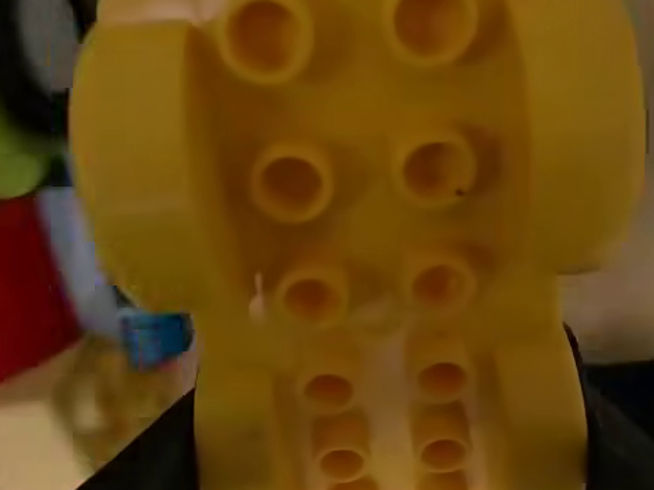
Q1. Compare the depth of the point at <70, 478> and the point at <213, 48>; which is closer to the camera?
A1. The point at <213, 48>.

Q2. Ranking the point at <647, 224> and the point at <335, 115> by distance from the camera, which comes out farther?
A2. The point at <647, 224>.

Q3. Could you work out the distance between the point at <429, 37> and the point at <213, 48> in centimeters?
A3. 2.5 cm.

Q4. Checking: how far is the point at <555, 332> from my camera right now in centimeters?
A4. 7.6 cm.

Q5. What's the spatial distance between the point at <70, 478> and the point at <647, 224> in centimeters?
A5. 12.7 cm.

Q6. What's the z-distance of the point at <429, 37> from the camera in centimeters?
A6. 5.9 cm.

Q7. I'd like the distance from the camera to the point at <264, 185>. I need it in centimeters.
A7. 6.5 cm.

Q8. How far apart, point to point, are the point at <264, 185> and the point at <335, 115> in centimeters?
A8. 1.2 cm.

